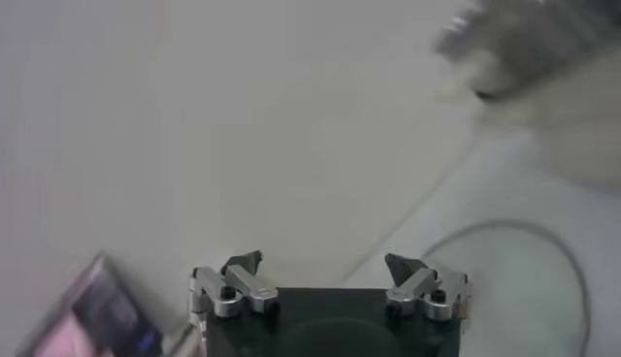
Tell me whether the spot at [402, 225] is closer to the camera than the spot at [506, 198].
no
Relative to the camera, is the spot at [258, 308] nearer than the spot at [43, 81]?
yes
How far from the camera would you say the spot at [516, 338] is? No need to be exact.
30 centimeters
For the log: distance between the spot at [258, 308] and the spot at [43, 81]? No need to be exact.
85 centimeters
What's the z-distance of the spot at [268, 265] from the camera? No need to be exact.
70 centimeters
I want to know how far the spot at [79, 15] is from the camera. No need to be exact.
68 centimeters
distance the spot at [268, 265] and the spot at [516, 338]
No need to be exact.
50 centimeters
